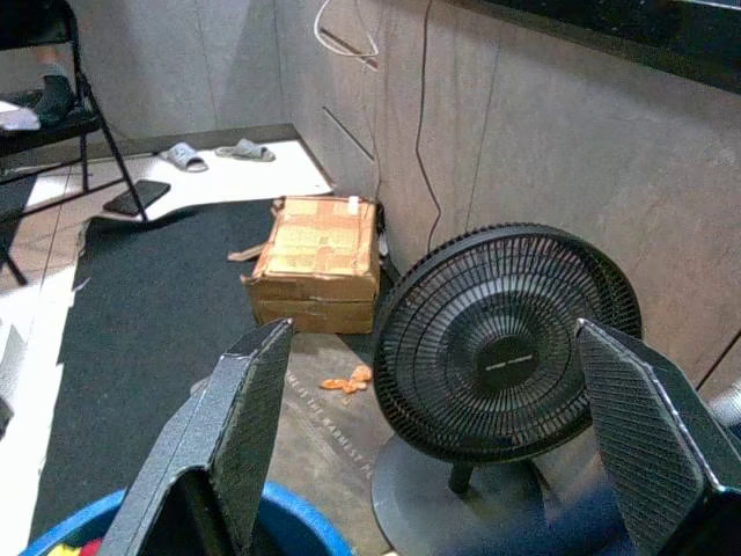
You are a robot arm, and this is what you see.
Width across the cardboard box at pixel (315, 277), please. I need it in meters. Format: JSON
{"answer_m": 0.28}
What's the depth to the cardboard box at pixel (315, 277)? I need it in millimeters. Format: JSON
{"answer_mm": 1079}
